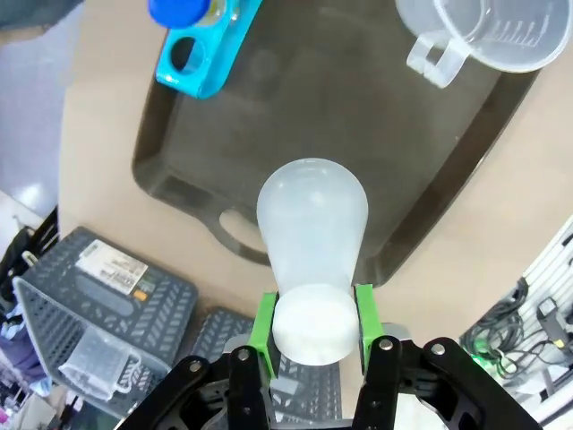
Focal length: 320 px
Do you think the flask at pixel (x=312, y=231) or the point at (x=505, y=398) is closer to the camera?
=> The point at (x=505, y=398)
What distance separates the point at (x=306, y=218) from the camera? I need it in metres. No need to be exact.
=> Roughly 0.18 m
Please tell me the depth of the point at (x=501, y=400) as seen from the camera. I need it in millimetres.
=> Roughly 68 mm
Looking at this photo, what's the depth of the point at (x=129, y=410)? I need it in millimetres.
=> Roughly 466 mm
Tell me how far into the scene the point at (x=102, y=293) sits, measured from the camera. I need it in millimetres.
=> Roughly 326 mm
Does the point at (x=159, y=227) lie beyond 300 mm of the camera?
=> Yep
